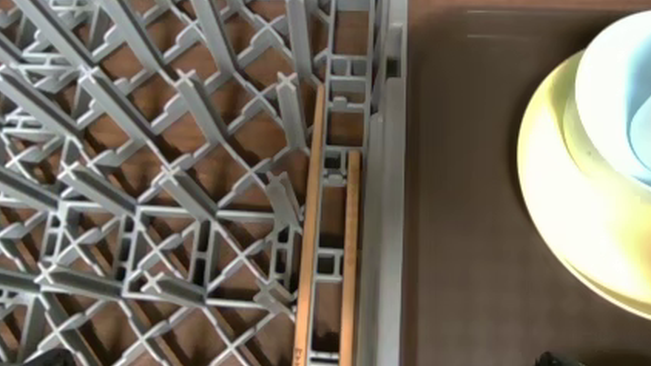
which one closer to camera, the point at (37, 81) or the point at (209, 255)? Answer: The point at (209, 255), it seems.
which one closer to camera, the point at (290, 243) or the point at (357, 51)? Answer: The point at (290, 243), it seems.
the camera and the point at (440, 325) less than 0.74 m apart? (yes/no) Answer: Yes
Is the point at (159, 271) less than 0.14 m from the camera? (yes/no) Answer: No
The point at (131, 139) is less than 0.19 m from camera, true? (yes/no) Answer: No
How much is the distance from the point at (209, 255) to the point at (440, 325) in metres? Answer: Straight line: 0.148 m.
